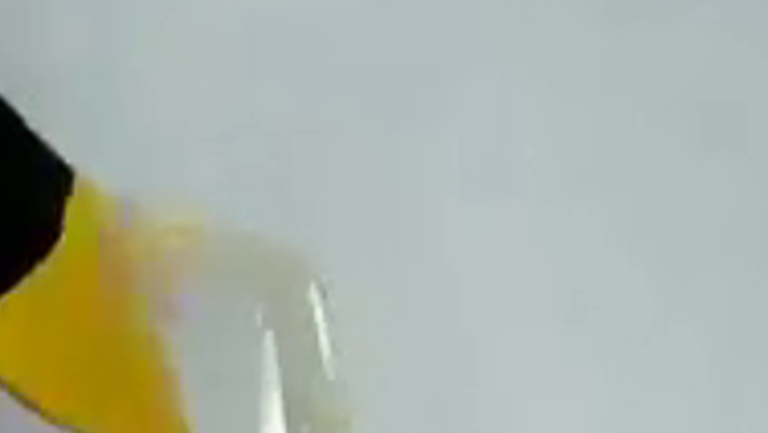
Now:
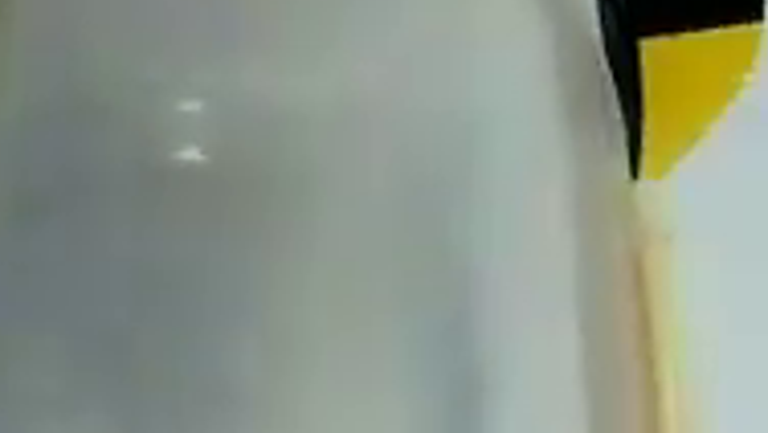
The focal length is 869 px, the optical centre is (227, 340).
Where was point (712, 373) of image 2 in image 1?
out of view
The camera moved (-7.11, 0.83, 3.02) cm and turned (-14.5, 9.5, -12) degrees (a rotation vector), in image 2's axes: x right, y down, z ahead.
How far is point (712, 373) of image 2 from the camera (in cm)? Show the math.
Match in image 1: out of view, so can't triangulate
Estimated depth: about 20.2 cm
